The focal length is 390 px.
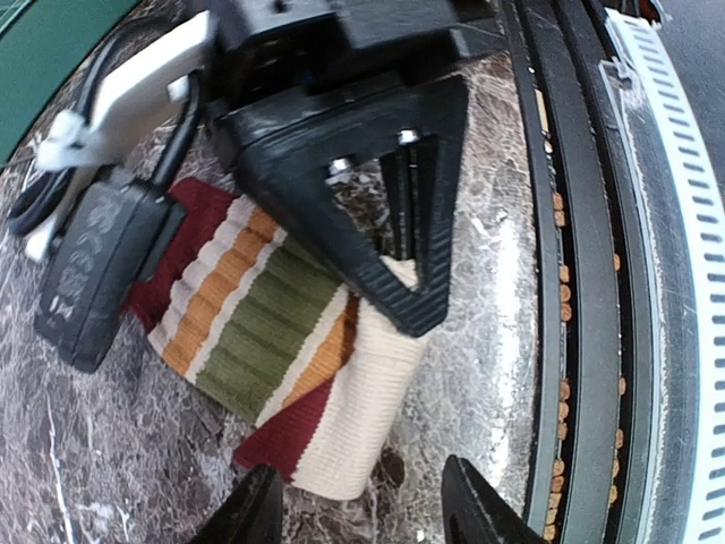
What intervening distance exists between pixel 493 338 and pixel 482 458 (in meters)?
0.049

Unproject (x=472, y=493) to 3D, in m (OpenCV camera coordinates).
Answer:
(0.024, 0.045, 0.068)

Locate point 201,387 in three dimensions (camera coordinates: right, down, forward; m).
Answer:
(-0.063, 0.047, 0.148)

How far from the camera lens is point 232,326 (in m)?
0.150

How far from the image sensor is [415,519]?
0.132 metres

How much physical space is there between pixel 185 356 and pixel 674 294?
224 millimetres

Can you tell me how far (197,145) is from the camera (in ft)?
0.641

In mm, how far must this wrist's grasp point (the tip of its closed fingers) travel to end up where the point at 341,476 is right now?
36

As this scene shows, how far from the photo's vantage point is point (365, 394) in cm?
12.4

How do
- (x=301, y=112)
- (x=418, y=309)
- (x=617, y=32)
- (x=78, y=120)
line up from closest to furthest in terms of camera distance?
1. (x=78, y=120)
2. (x=301, y=112)
3. (x=418, y=309)
4. (x=617, y=32)

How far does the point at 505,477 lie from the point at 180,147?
16.1 centimetres

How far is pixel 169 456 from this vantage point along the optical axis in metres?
0.149

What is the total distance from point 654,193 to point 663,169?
0.020 meters

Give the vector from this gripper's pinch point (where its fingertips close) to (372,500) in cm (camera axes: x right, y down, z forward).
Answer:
(0.5, 3.8, 4.6)

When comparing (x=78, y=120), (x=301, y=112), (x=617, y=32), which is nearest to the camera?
(x=78, y=120)

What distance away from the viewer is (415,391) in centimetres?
14.8

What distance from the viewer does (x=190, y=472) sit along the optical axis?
0.479 ft

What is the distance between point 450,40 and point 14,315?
0.271m

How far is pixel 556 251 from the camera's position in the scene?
0.157 m

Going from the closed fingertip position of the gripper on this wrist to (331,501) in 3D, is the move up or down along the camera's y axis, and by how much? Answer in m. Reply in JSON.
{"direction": "down", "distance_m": 0.040}

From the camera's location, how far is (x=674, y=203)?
15.2 centimetres

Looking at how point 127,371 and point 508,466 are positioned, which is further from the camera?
point 127,371

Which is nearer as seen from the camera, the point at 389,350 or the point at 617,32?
the point at 389,350

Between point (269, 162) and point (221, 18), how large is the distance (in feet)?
0.112

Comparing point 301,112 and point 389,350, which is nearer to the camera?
point 301,112

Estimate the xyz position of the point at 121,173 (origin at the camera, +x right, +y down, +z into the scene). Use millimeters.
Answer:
(-56, -24, 81)

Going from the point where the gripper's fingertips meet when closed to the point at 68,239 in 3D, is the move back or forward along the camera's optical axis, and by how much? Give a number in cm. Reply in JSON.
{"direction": "back", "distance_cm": 1.7}
